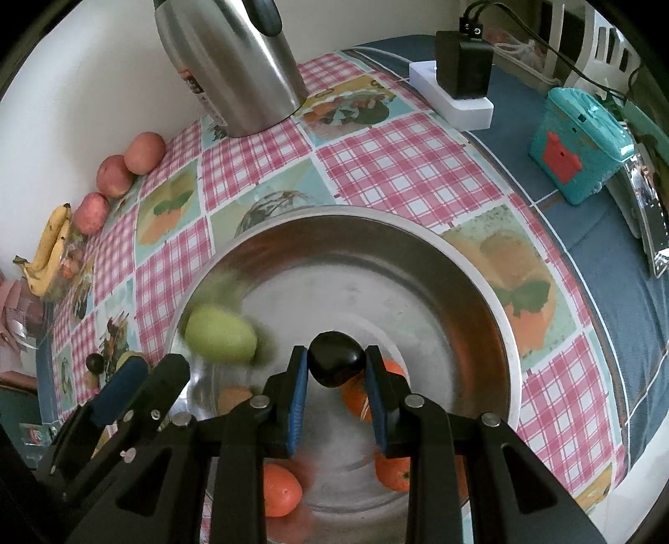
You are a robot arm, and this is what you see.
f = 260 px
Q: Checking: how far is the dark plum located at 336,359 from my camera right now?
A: 11.7 centimetres
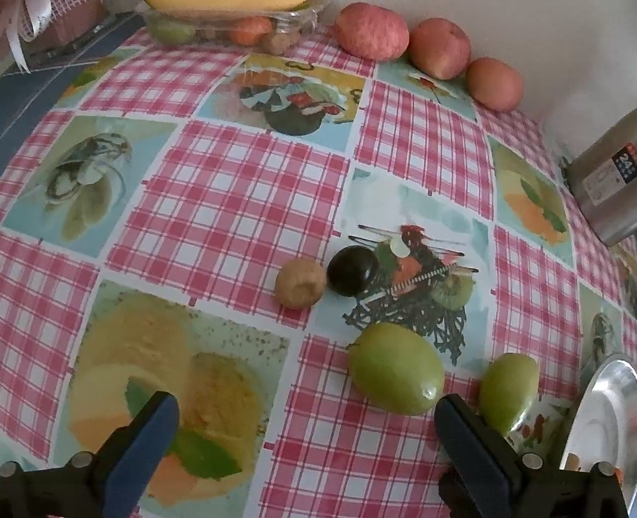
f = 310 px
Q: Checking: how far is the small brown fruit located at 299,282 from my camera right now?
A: 14.9 centimetres
